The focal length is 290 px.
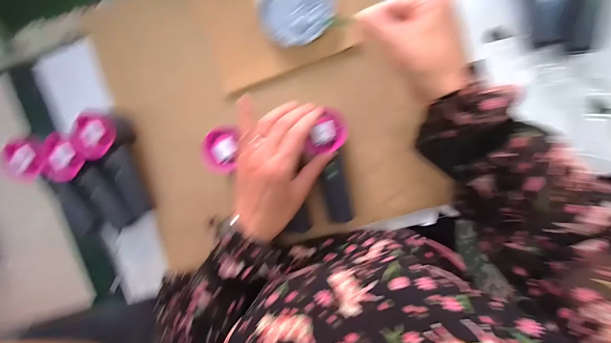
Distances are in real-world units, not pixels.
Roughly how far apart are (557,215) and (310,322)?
239mm

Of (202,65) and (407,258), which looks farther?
(202,65)

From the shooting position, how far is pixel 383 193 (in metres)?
0.404

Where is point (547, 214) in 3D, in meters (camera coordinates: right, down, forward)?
(0.222, 0.040, 0.266)

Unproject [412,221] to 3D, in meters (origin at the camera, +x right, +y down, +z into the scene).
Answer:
(0.154, 0.073, 0.418)

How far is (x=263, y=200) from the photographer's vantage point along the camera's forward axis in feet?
1.032

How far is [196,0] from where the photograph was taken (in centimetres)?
42.1

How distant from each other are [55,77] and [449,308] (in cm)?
57.3

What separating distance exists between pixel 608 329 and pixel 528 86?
1.019 feet

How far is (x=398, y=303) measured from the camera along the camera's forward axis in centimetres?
22.7

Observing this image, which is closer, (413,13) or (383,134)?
(413,13)

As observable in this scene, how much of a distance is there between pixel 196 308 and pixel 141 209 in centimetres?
19.4

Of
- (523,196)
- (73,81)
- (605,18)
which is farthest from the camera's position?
(73,81)

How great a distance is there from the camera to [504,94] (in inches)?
10.48

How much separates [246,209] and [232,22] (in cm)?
28.2

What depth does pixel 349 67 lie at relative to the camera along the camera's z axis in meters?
0.405

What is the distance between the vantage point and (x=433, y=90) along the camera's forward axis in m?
0.287

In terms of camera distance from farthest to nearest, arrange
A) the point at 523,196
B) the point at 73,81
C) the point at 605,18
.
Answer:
the point at 73,81 > the point at 605,18 > the point at 523,196

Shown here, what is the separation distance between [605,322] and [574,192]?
0.108 meters

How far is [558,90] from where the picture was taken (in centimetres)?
38.5

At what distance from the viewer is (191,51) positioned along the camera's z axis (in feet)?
1.421

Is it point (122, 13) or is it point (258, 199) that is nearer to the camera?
point (258, 199)

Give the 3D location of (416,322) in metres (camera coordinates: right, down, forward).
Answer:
(0.081, 0.111, 0.212)
